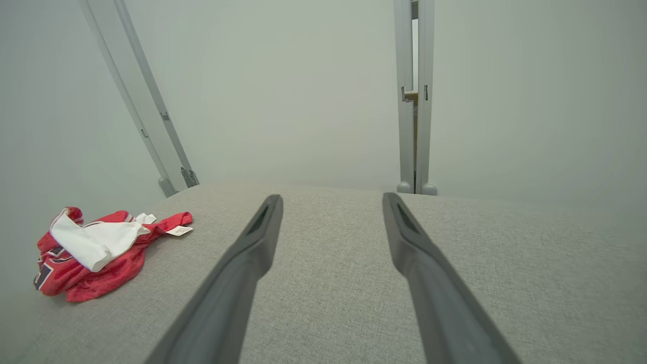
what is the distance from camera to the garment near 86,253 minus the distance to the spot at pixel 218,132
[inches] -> Roughly -26.5 inches.
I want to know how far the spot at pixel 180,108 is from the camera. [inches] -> Roughly 40.7 inches.
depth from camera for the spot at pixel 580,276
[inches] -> Roughly 9.1 inches.
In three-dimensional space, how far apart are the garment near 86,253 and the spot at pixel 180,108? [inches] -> Roughly 33.9 inches.
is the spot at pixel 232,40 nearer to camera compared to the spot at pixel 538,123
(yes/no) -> No.
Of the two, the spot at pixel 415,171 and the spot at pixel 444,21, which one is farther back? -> The spot at pixel 415,171.
